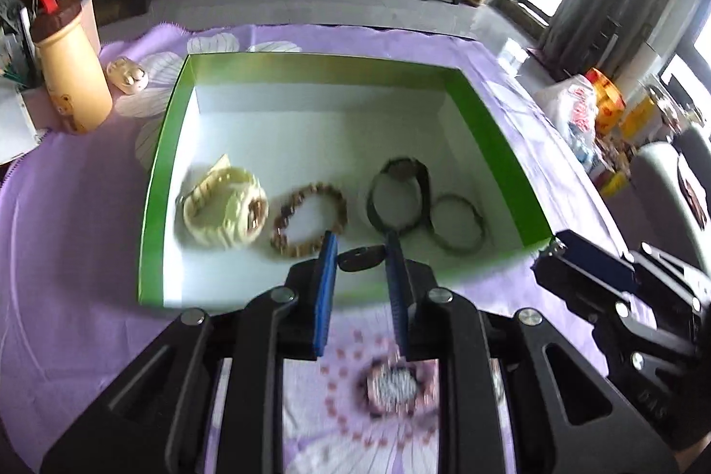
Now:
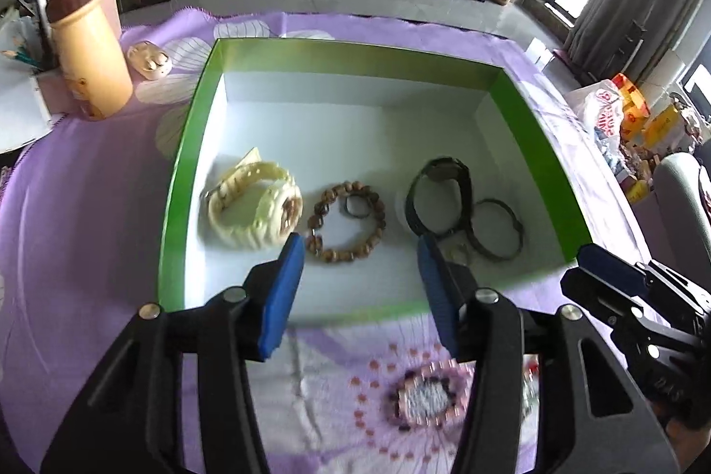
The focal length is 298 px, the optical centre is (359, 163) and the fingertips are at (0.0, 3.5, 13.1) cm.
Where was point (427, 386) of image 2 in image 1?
[395, 374]
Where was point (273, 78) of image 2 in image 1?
[242, 89]
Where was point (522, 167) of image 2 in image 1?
[481, 163]
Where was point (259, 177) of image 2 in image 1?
[229, 181]
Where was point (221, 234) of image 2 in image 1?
[196, 235]
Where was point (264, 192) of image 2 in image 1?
[232, 194]
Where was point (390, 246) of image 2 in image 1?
[352, 241]
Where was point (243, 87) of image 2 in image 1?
[214, 99]
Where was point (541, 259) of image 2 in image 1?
[503, 250]
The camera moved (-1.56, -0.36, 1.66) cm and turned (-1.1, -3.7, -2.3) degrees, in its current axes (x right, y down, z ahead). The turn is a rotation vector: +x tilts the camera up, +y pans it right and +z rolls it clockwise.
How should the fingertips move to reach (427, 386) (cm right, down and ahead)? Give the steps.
In image 1: (395, 374)
Lens distortion: too large to triangulate
Estimated depth ≈ 15.7 cm
Right of the camera ≈ 4.6 cm
Down from the camera ≈ 15.3 cm
Offset = (right, down, depth) − fingertips = (4.6, 15.3, 15.7) − (0.0, 3.5, 13.1) = (4.6, 11.8, 2.6) cm
Between the fingers? no
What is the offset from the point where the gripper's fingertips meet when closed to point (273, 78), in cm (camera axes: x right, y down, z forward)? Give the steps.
In image 1: (242, 89)
Lens distortion: small
Corrected for the turn = (242, 89) rotated by (1.1, 3.7, 2.3) degrees = (266, 80)
Parallax in x = 266 − 273 = -7 px, too small to triangulate
Estimated depth ≈ 24.7 cm
Right of the camera ≈ -7.6 cm
Down from the camera ≈ -7.5 cm
Offset = (right, down, depth) − fingertips = (-7.6, -7.5, 24.7) − (0.0, 3.5, 13.1) = (-7.6, -11.0, 11.6) cm
Between the fingers? no
